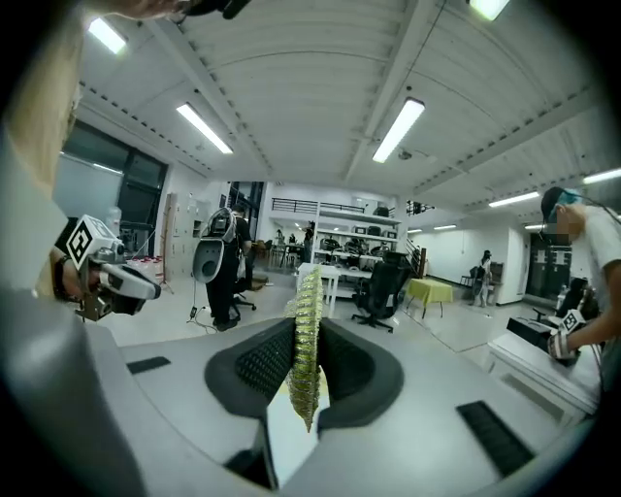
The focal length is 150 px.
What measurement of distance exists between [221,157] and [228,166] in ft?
1.527

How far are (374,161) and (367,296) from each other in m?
2.550

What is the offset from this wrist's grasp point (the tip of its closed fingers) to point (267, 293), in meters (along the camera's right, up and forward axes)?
(-0.892, -0.953, 2.851)

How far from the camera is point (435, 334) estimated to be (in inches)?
65.30

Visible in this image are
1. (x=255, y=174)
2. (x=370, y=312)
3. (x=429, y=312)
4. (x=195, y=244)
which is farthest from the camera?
(x=255, y=174)

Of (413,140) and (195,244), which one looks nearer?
(413,140)

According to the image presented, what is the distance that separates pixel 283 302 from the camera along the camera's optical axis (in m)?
2.625

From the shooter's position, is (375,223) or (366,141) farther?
(375,223)

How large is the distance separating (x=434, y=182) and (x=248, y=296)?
15.225 ft

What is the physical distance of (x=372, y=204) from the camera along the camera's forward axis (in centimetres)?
503.3

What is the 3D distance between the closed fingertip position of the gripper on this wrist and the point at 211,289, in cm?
179.1

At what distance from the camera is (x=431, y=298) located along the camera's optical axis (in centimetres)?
214.8

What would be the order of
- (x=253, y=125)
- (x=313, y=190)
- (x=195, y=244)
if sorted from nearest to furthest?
(x=253, y=125), (x=195, y=244), (x=313, y=190)

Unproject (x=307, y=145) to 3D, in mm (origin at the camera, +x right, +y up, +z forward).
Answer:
(-47, 1891, 2411)

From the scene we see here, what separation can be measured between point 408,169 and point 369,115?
1653 mm

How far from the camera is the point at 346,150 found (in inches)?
95.35

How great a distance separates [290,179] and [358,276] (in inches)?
113.35

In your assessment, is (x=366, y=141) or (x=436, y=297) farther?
(x=436, y=297)

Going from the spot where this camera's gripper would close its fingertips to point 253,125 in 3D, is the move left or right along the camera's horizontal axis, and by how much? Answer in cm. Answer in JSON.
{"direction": "left", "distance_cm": 91.9}

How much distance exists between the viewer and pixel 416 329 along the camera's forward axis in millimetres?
1871

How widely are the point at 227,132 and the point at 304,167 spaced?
6.055 ft

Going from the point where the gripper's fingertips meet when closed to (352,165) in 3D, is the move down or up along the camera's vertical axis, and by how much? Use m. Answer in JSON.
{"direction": "up", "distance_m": 1.642}

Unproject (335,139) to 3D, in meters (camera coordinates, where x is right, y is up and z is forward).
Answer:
(0.438, 1.831, 2.155)

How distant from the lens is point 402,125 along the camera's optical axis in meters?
1.181

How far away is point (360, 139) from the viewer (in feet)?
5.974

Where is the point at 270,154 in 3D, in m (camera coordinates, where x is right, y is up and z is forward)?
(-0.862, 2.004, 2.838)

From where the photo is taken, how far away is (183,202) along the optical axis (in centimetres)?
261.0
